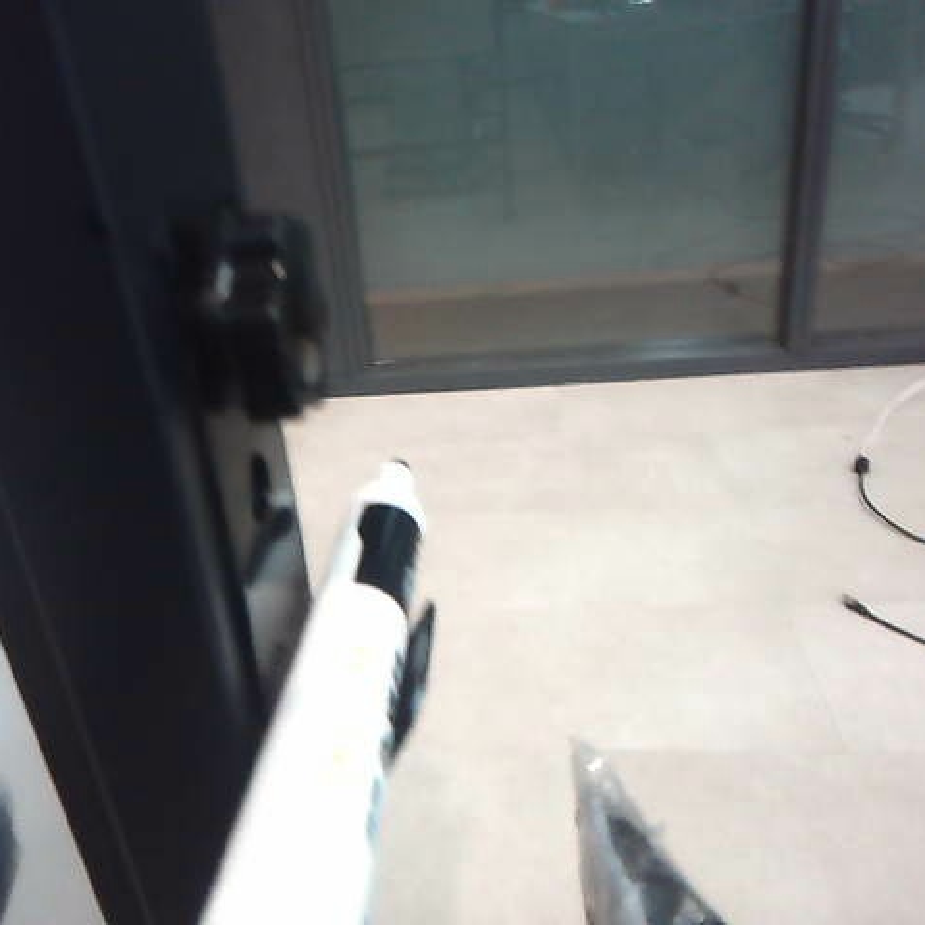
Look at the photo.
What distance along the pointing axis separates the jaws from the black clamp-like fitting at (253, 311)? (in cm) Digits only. 2.0
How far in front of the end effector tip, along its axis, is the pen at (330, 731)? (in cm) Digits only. 0.7
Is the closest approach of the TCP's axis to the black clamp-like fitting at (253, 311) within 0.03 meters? No
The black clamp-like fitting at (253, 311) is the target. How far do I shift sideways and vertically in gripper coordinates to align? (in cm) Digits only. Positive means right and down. [-0.4, -4.9]
